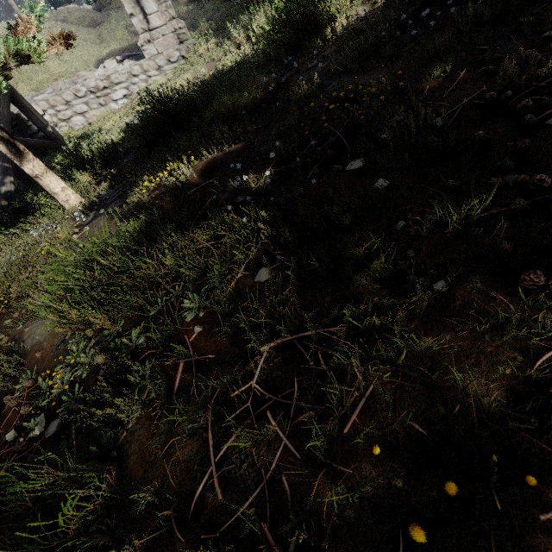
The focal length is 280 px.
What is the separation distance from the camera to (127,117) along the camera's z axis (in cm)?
1005

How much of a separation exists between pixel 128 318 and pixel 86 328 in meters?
0.46

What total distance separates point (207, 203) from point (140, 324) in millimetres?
1227

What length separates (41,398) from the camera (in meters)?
2.04

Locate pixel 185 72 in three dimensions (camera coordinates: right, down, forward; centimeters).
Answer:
(-339, -766, 1037)

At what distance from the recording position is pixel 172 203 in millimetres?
2916

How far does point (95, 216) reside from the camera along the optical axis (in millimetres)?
4383

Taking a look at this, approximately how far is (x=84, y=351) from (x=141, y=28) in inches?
643

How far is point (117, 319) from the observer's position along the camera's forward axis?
7.57 feet

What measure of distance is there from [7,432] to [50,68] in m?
23.8

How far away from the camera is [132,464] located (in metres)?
1.36

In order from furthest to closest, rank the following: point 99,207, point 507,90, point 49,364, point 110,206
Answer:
point 99,207, point 110,206, point 49,364, point 507,90

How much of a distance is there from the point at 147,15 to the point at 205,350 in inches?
656

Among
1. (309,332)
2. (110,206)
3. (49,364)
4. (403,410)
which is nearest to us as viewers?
(403,410)

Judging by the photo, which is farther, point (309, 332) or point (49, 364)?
point (49, 364)

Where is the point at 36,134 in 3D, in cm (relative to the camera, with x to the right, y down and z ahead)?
(-1139, -675, 1313)

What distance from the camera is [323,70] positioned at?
3529 millimetres

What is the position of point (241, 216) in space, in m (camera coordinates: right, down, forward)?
(-0.31, -0.52, 2.42)

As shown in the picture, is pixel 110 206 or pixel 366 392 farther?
pixel 110 206

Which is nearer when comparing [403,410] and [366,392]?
[403,410]

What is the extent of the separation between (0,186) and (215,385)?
9990 millimetres

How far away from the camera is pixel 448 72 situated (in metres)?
2.29

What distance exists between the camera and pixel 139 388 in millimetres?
1718
